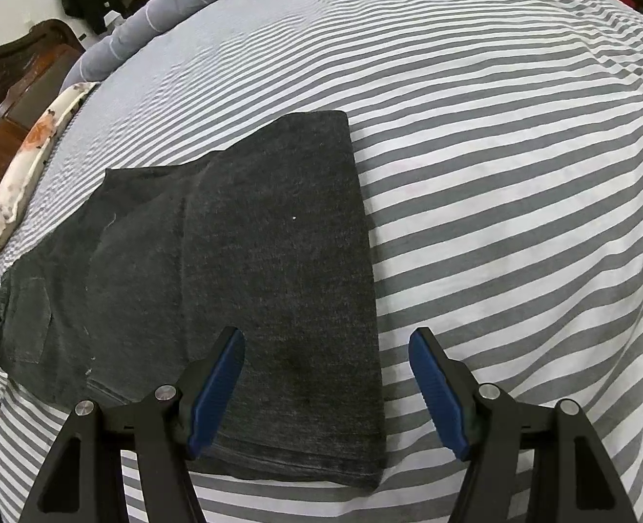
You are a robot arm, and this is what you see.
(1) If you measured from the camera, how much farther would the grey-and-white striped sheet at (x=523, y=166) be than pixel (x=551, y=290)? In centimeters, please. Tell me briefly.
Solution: Close to 2.6 cm.
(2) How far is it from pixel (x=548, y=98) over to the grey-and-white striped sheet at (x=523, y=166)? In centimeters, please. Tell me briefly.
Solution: Looks like 8.1 cm.
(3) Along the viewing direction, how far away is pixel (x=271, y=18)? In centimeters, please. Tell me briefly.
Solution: Roughly 34.0 cm from the viewpoint.
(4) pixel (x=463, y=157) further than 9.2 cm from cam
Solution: Yes
